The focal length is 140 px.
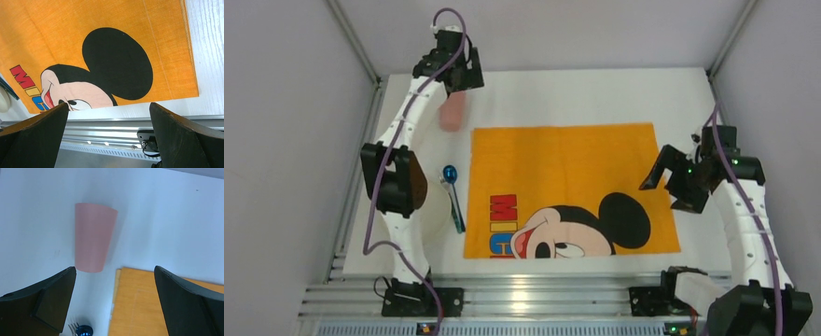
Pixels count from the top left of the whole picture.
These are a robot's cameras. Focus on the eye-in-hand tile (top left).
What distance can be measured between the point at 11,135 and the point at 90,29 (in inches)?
9.20

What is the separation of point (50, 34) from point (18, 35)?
0.109 meters

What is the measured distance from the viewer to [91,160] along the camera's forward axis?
1.768 feet

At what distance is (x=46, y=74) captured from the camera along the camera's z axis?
1.233ft

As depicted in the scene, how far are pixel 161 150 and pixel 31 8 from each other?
34.9 centimetres

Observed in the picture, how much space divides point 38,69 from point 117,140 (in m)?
0.307

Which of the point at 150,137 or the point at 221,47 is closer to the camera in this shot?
the point at 221,47

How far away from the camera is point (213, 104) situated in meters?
0.247

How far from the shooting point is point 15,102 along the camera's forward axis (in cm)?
54.3

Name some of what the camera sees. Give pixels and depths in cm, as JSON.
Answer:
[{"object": "large black ear", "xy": [117, 63], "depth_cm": 27.5}, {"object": "orange mat", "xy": [104, 21], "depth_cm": 24.1}, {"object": "white bench", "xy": [206, 52], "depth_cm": 21.0}]

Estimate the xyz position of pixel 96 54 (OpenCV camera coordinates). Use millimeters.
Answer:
(-32, -63, 283)

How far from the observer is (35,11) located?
287 mm

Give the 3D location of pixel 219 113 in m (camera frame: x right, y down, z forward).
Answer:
(0.199, 0.052, 0.251)

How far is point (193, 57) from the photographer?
0.720 ft

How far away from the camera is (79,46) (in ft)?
0.949

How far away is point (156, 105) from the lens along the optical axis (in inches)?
5.09

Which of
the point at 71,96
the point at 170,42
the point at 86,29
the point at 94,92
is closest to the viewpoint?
the point at 170,42

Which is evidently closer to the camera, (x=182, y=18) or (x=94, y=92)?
(x=182, y=18)
